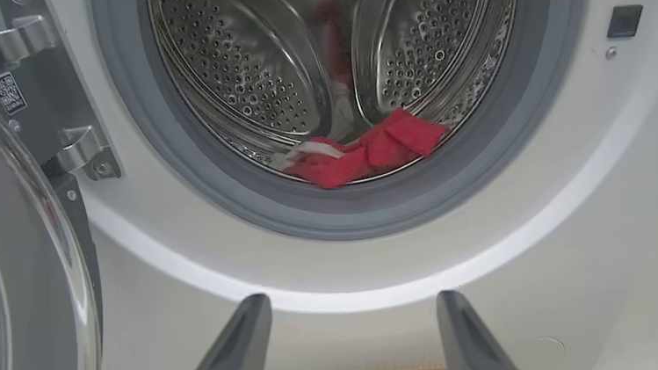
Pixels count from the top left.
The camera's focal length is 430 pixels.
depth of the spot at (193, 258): 367 mm
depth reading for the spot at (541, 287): 397 mm
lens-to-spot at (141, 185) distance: 336 mm
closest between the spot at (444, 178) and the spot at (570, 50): The spot at (570, 50)
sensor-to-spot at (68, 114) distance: 291 mm
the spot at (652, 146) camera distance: 314 mm
